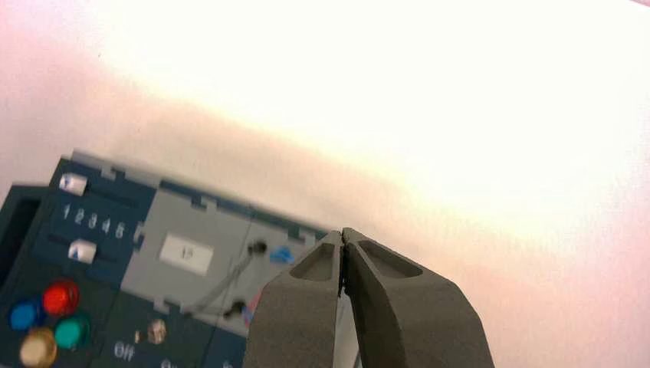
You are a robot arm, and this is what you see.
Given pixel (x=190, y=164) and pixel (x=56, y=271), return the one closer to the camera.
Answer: pixel (x=56, y=271)
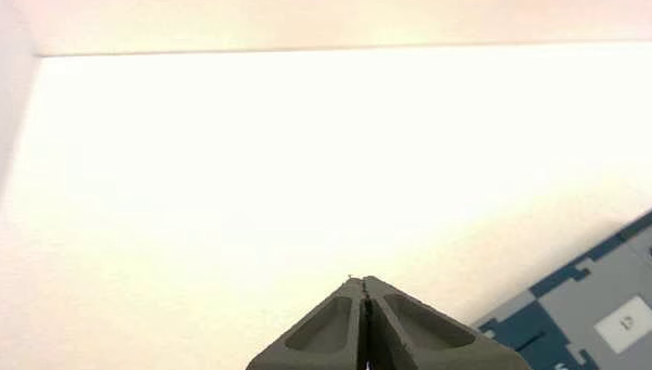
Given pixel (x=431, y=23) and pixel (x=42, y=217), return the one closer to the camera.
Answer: pixel (x=42, y=217)
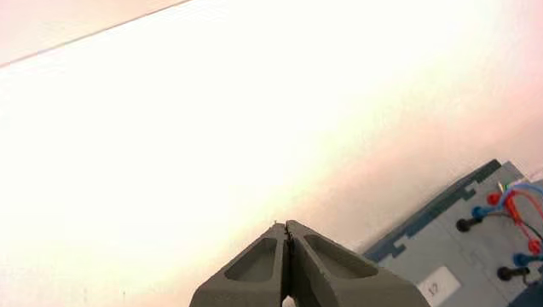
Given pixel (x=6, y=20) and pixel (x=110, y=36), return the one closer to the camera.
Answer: pixel (x=6, y=20)
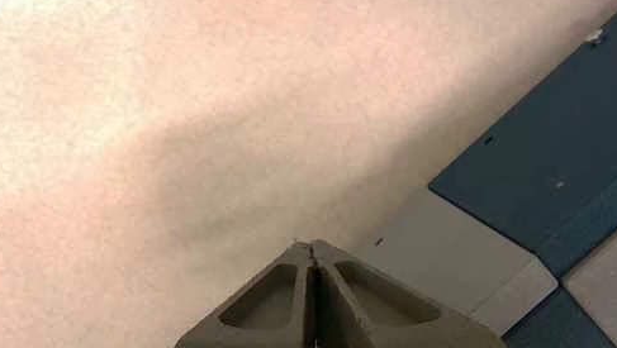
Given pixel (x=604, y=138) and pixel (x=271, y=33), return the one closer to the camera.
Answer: pixel (x=604, y=138)
